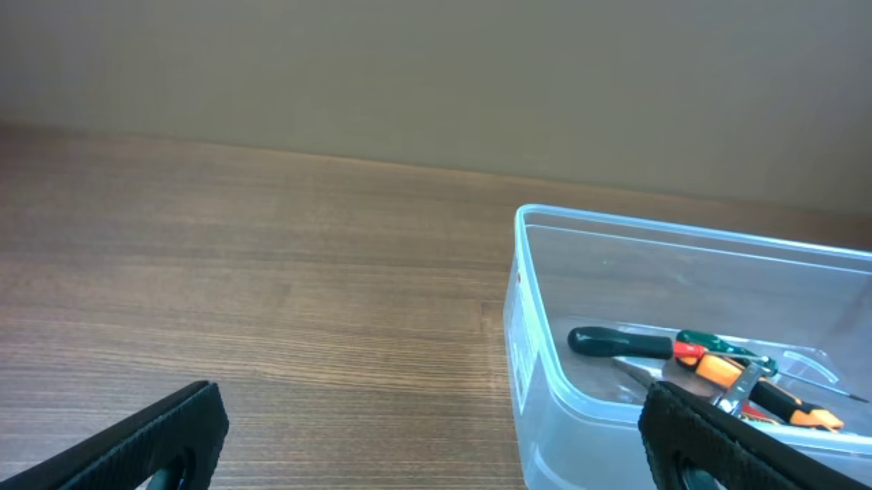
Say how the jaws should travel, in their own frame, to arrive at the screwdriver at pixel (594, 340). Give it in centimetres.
Right by 12.0 cm; down by 13.9 cm; forward by 19.8 cm

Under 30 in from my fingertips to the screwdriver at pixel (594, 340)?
Yes

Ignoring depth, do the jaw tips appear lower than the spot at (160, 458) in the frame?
No

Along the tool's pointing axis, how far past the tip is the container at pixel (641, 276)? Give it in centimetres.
23.9 cm

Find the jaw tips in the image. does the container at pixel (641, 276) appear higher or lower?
Higher

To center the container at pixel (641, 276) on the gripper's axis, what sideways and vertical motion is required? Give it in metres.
Right by 0.165 m; down by 0.107 m

